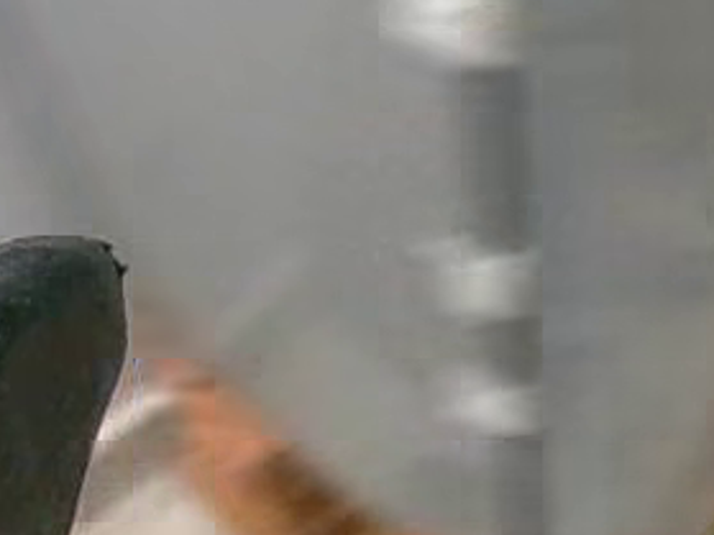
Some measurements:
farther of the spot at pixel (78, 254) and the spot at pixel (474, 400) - The spot at pixel (474, 400)
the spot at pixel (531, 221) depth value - 375 millimetres
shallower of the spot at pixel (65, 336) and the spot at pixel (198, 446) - The spot at pixel (65, 336)
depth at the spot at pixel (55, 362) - 86 millimetres
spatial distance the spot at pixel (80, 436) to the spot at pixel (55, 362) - 12 millimetres
